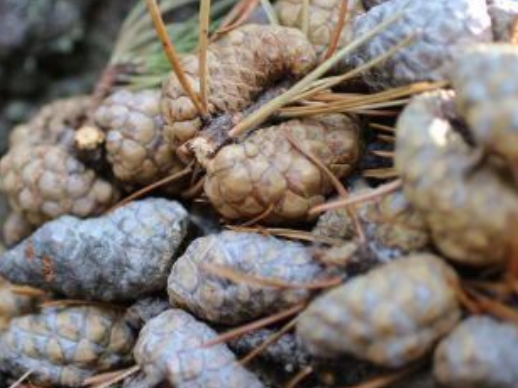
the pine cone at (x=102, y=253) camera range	28.3 cm
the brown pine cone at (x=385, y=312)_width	2.0 cm
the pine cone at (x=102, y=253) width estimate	2.1 cm
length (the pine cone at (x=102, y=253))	4.7 cm
